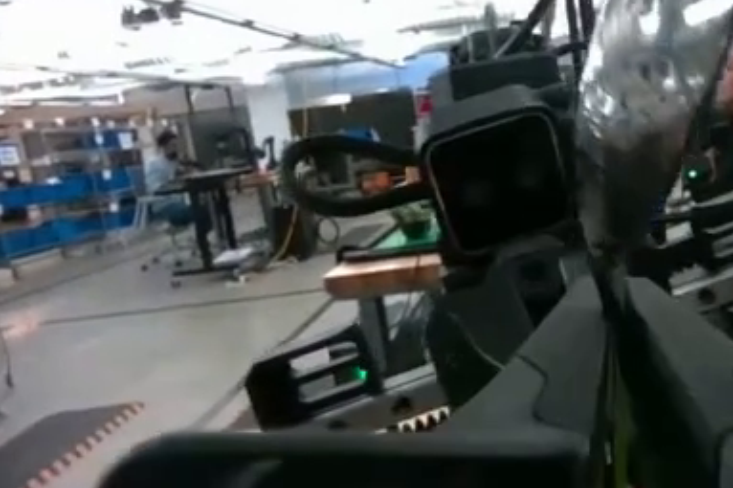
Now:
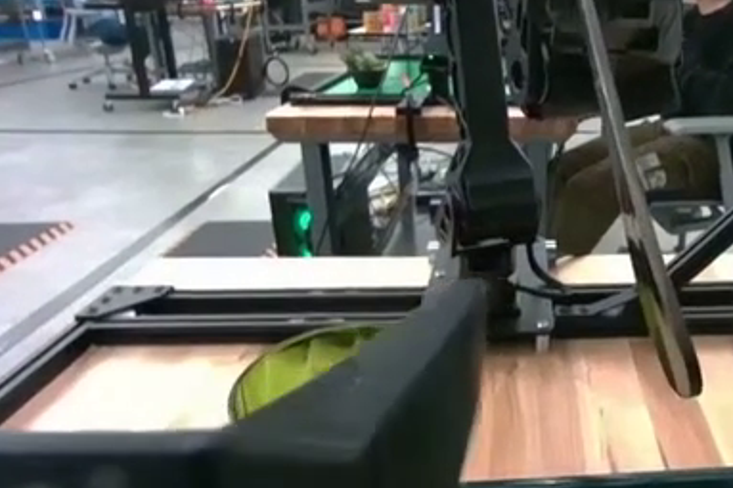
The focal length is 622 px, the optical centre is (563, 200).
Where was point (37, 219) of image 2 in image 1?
[111, 401]
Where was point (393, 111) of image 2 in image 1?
[439, 259]
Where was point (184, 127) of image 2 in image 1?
[245, 294]
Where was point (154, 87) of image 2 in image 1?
[216, 259]
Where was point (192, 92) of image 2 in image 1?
[251, 260]
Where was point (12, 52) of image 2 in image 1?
[91, 243]
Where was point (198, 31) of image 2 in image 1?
[254, 202]
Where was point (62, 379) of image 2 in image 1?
out of view
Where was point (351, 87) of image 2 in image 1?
[400, 239]
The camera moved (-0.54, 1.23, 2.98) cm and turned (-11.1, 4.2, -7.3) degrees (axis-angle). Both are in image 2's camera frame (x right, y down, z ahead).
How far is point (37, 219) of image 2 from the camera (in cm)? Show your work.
In image 1: (111, 401)
Lens distortion: too large to triangulate
Depth by eye ~ 287.2 cm
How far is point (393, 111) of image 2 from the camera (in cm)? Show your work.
In image 1: (439, 259)
Lens distortion: small
With the camera's turn undone = (439, 259) rotated by (11.1, -4.2, 7.3) degrees = (391, 119)
Disparity in y = 119 - 111 = 8 px, too small to triangulate
Depth by eye ~ 155.4 cm
